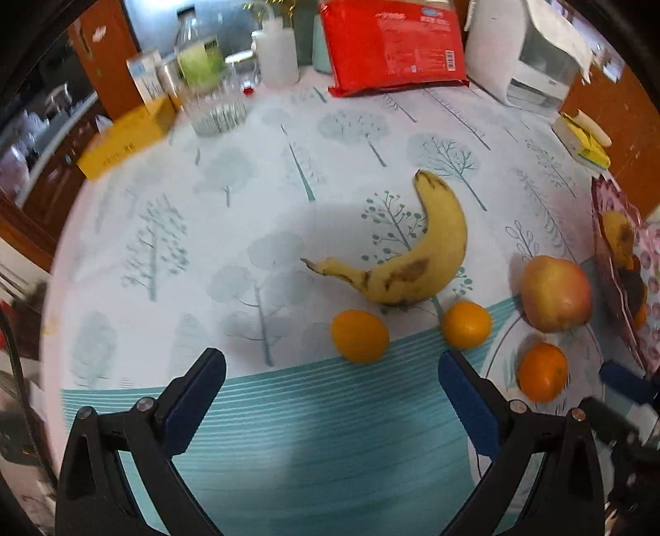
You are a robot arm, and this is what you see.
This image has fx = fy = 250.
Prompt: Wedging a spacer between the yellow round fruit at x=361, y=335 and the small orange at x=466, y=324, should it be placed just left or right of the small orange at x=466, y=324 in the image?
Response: Left.

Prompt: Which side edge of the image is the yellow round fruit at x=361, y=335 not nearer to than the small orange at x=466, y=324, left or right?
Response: Right.

